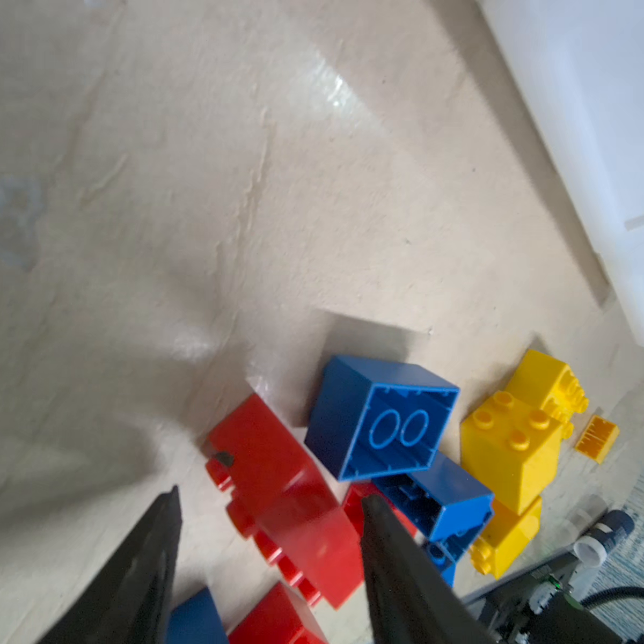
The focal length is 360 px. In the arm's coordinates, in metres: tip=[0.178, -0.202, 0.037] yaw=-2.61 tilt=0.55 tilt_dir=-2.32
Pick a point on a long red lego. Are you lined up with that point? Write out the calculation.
Long red lego: at (284, 508)
Spot straight below the gripper: (266, 519)
Offset right in the image ≈ 0.005 m
Offset up in the image ≈ 0.002 m
Image right, in the arm's axes = (cos(yaw), sin(yaw)) = (cos(-2.61), sin(-2.61)) = (-0.862, -0.507)
Image up, in the arm's axes = (-sin(yaw), cos(yaw)) = (0.507, -0.862)
Move = offset right * image right + offset up * image up = 0.005 * (-0.862, -0.507) + 0.002 * (0.507, -0.862) = (-0.003, -0.004) m
Goal = tip + move = (0.178, -0.202) + (-0.003, -0.004) = (0.175, -0.206) m
Length of the move = sqrt((-0.003)^2 + (-0.004)^2) = 0.005 m
Lined up (within 0.02 m)? 0.005 < 0.02, so yes
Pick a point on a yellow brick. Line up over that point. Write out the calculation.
Yellow brick: at (510, 432)
Spot straight below the gripper: (266, 519)
Offset right in the image ≈ 0.137 m
Offset up in the image ≈ -0.027 m (as if seen from straight overhead; perspective puts the point's pixel above the landing spot)
Image right, in the arm's axes = (cos(yaw), sin(yaw)) = (cos(-2.61), sin(-2.61)) = (-0.862, -0.507)
Image up, in the arm's axes = (-sin(yaw), cos(yaw)) = (0.507, -0.862)
Move = offset right * image right + offset up * image up = 0.137 * (-0.862, -0.507) + (-0.027) * (0.507, -0.862) = (-0.132, -0.046) m
Goal = tip + move = (0.178, -0.202) + (-0.132, -0.046) = (0.046, -0.248) m
Length of the move = sqrt((-0.132)^2 + (-0.046)^2) = 0.140 m
Lined up already (within 0.02 m)? 0.140 >= 0.02, so no
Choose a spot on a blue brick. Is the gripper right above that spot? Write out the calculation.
Blue brick: at (384, 405)
Spot straight below the gripper: (266, 519)
Offset right in the image ≈ 0.048 m
Offset up in the image ≈ 0.014 m
Image right, in the arm's axes = (cos(yaw), sin(yaw)) = (cos(-2.61), sin(-2.61)) = (-0.862, -0.507)
Image up, in the arm's axes = (-sin(yaw), cos(yaw)) = (0.507, -0.862)
Move = offset right * image right + offset up * image up = 0.048 * (-0.862, -0.507) + 0.014 * (0.507, -0.862) = (-0.034, -0.036) m
Goal = tip + move = (0.178, -0.202) + (-0.034, -0.036) = (0.144, -0.238) m
Length of the move = sqrt((-0.034)^2 + (-0.036)^2) = 0.050 m
Lined up (within 0.02 m)? 0.050 >= 0.02, so no
